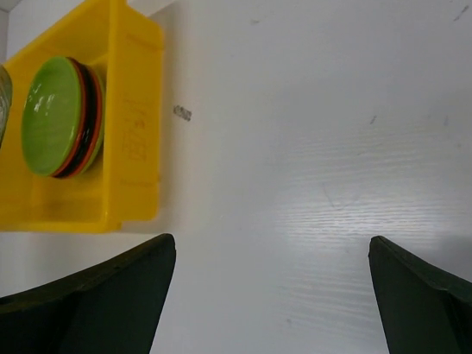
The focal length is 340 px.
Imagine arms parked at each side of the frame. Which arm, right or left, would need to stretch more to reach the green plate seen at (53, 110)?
Right.
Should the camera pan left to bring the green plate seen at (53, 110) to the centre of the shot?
Yes.
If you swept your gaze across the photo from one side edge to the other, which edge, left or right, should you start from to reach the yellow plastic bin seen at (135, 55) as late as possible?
Right.
